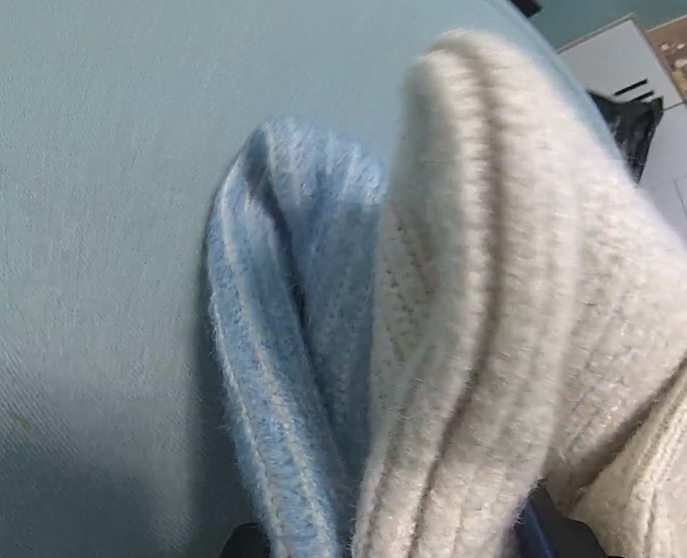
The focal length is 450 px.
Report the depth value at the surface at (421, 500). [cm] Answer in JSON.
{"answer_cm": 7.6}

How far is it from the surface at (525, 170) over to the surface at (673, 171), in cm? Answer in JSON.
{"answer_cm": 152.0}

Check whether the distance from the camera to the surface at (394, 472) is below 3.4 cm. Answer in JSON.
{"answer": false}

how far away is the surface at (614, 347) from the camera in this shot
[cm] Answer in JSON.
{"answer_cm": 8.5}

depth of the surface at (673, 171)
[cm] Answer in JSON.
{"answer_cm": 113.5}

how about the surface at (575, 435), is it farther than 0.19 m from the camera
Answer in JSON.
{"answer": false}

